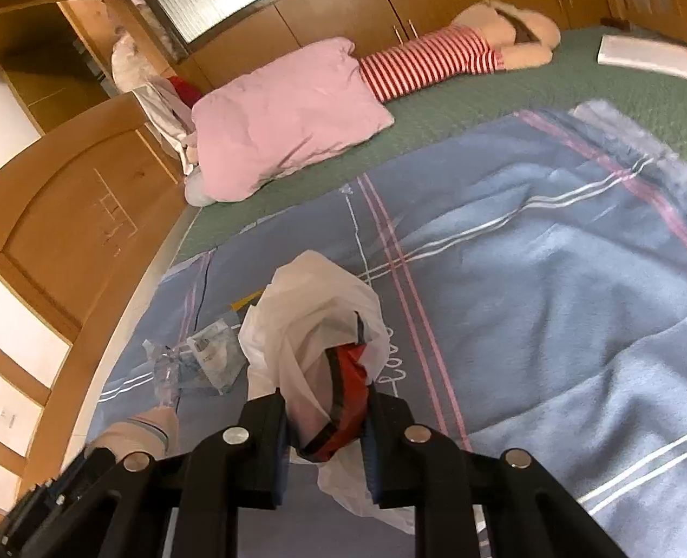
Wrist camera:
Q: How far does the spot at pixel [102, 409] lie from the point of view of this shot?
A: about 45.2 centimeters
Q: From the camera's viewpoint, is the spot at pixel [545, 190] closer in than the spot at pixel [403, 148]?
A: yes
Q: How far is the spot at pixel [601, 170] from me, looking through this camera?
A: about 32.3 centimeters
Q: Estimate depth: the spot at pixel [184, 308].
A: about 54.1 centimeters
